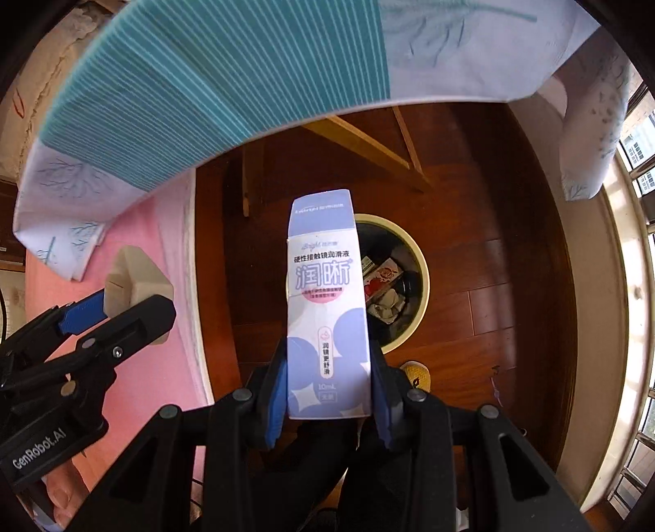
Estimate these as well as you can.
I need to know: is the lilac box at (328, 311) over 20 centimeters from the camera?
no
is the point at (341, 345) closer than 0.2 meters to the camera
yes
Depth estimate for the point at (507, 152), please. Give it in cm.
approx. 53.8 centimeters
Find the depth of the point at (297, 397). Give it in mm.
approx. 95 millimeters
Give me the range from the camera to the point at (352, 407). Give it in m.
approx. 0.091 meters
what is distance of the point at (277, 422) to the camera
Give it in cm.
approx. 7.7 centimeters
